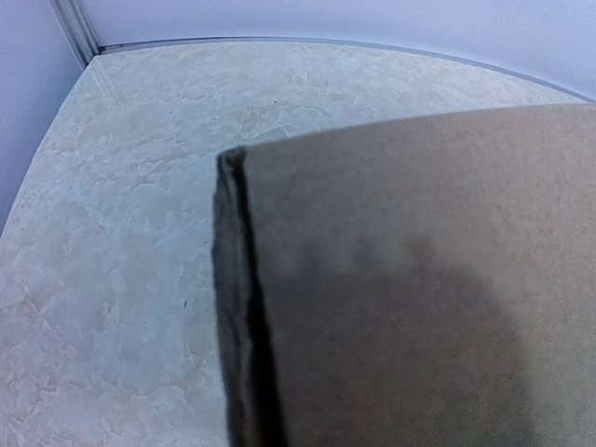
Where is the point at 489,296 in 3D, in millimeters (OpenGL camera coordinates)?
(167, -64, -252)

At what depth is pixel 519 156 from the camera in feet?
1.08

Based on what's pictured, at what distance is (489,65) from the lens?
44.7cm

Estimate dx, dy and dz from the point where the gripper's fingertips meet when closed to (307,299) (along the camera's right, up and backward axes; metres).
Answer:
(0.006, -0.009, -0.161)

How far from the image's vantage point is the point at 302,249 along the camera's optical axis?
275mm

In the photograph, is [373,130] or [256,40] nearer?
[373,130]

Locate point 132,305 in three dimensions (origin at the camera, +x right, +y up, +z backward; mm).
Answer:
(-148, -73, -262)

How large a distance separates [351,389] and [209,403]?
0.367 ft

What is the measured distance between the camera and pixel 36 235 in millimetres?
288

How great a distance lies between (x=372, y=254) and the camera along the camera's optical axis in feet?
0.90

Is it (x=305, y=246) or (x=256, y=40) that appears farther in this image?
(x=256, y=40)

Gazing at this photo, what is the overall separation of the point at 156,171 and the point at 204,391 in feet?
0.73

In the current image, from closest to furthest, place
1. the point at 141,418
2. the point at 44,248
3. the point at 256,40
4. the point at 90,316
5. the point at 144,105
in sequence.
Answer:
the point at 141,418
the point at 90,316
the point at 44,248
the point at 144,105
the point at 256,40

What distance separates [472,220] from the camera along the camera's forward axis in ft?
0.95

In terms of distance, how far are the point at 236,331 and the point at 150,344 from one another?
78mm

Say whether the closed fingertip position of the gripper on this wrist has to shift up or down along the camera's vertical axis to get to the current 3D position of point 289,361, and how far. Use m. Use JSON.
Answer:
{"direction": "down", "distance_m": 0.052}

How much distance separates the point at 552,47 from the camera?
1.268 ft

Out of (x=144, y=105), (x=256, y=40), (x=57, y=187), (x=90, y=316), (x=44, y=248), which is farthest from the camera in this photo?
(x=256, y=40)

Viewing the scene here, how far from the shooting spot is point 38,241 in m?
0.28

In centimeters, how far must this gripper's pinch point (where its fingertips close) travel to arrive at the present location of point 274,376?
15.2

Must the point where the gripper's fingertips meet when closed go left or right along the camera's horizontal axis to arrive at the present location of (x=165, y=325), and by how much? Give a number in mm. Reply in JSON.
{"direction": "left", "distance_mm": 115}

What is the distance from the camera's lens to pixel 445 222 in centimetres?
28.8

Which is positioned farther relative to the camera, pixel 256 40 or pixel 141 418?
pixel 256 40

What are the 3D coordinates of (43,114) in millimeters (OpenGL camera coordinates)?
(-399, 171, -385)

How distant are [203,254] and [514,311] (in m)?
0.28

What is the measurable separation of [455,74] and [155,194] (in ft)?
1.41

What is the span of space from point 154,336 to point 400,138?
314mm
